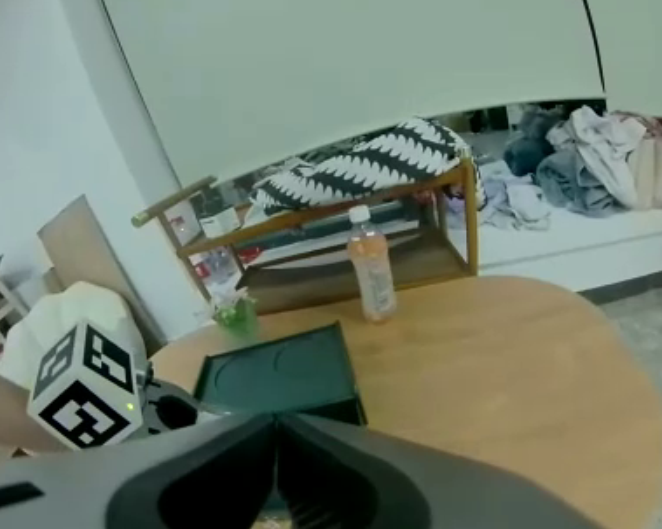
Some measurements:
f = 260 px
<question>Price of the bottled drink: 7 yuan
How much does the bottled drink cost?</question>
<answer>7 yuan</answer>
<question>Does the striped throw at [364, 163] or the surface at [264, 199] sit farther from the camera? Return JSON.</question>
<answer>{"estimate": "surface at [264, 199]"}</answer>
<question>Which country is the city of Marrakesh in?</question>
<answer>Marrakesh is in Morocco.</answer>
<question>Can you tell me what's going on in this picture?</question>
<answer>A gripper is held over a light wooden table with a bottle and a dark green box on it, while a wooden rack with a patterned cloth and a pile of clothes sit in the background.</answer>
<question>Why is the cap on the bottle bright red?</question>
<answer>The cap on the bottle is actually white, not red.</answer>
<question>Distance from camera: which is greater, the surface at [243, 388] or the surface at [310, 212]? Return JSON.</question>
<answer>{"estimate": "surface at [310, 212]"}</answer>
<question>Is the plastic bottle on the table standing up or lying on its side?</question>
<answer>The bottle is standing upright.</answer>
